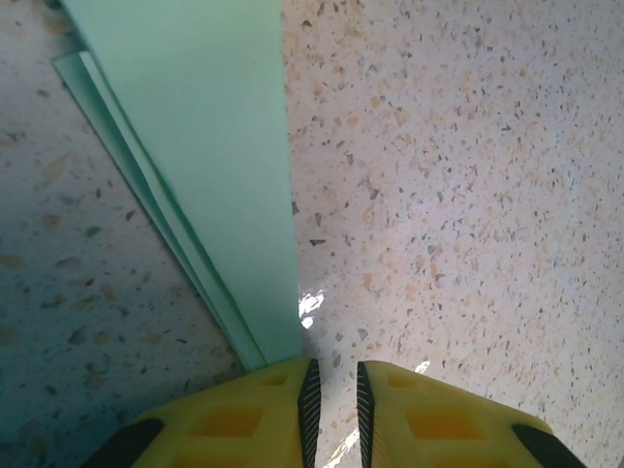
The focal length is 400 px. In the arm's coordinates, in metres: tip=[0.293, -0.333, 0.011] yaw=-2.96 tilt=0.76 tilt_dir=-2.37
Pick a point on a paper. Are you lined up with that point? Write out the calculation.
Paper: at (195, 139)
Going straight down, the gripper lands at: (321, 370)
Offset right in the image ≈ -0.030 m
Offset up in the image ≈ 0.052 m
Image right, in the arm's axes = (cos(yaw), sin(yaw)) = (cos(-2.96), sin(-2.96)) = (-0.984, -0.181)
Image up, in the arm's axes = (-sin(yaw), cos(yaw)) = (0.181, -0.984)
Move = offset right · image right + offset up · image up = -0.030 · (-0.984, -0.181) + 0.052 · (0.181, -0.984) = (0.039, -0.046) m
Goal = tip + move = (0.293, -0.333) + (0.039, -0.046) = (0.332, -0.379) m
Distance to move = √(0.039² + (-0.046)²) = 0.060 m
Lined up (within 0.02 m)? 0.060 ≥ 0.02, so no
